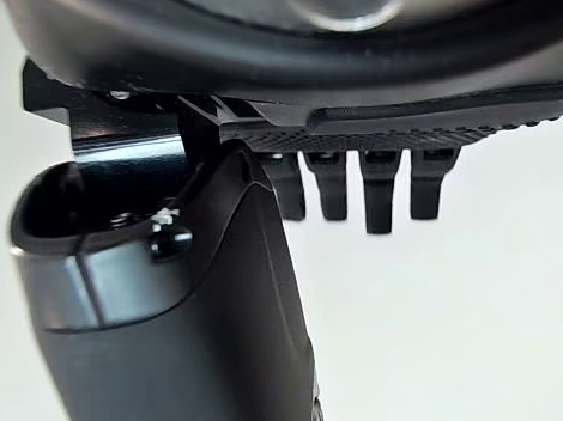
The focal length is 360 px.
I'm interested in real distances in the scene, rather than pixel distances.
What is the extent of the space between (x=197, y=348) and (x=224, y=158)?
0.03 metres

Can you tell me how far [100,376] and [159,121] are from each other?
0.04 m

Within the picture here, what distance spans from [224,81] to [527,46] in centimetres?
4.3

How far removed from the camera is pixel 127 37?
5.1 centimetres

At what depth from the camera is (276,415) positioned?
73 millimetres

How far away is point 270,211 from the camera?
83 millimetres

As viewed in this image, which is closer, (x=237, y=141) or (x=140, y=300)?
(x=140, y=300)

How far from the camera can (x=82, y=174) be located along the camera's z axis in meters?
0.07

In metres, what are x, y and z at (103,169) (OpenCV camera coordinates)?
(-0.032, -0.007, 0.068)

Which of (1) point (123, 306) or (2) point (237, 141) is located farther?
(2) point (237, 141)

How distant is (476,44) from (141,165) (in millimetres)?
57

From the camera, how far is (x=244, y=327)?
65mm

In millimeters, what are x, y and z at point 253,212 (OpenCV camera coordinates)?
(-5, 0, 73)

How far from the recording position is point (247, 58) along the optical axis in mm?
51

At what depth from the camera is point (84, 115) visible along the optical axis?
68mm

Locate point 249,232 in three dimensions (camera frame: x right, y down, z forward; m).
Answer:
(-0.006, 0.004, 0.071)

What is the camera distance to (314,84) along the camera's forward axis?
0.171 feet

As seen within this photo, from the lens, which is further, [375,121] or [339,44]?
[375,121]

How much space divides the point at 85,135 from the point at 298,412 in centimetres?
7.4

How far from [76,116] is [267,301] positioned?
4.9 centimetres

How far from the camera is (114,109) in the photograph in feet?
0.22
